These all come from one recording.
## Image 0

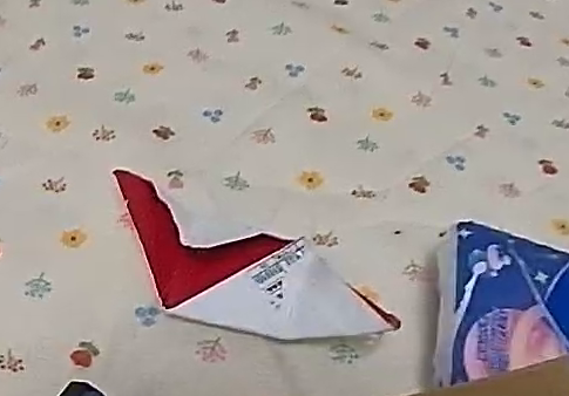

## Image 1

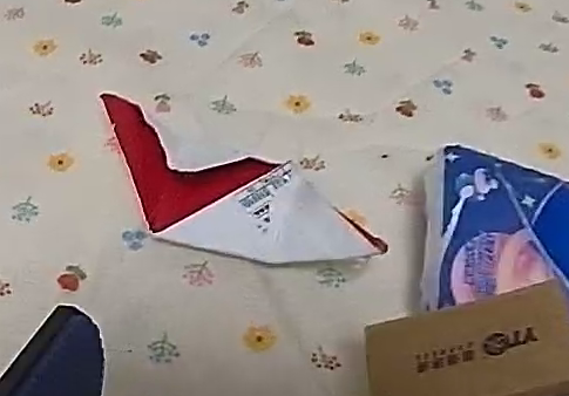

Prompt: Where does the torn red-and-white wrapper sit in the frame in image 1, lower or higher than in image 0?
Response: higher

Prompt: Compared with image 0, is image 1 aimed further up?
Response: no

